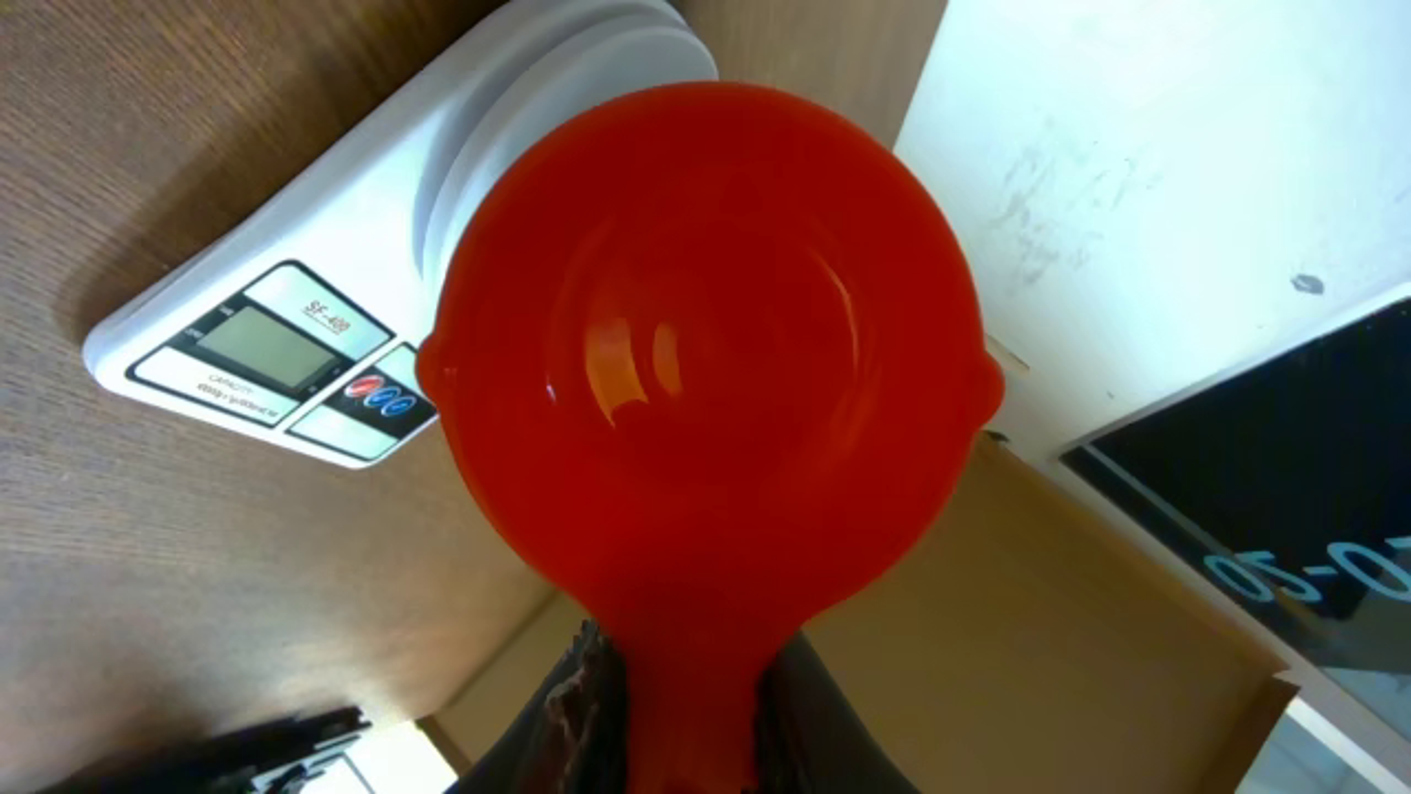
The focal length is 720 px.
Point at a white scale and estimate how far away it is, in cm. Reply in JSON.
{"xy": [267, 340], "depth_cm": 22.2}
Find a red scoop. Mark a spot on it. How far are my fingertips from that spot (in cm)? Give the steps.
Where the fingertips would meet: at (700, 651), depth ≈ 9.5 cm
Red scoop: at (713, 382), depth ≈ 8.9 cm
Forward = object depth - fingertip depth = 8.9 - 9.5 = -0.6 cm
Right of the fingertips ≈ 0.2 cm
Down from the fingertips ≈ -3.6 cm
Total distance = √(forward² + right² + down²) = √((-0.6)² + 0.2² + (-3.6)²) = 3.7 cm
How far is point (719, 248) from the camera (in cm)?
8.8
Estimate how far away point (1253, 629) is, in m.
1.01
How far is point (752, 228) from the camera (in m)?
0.09
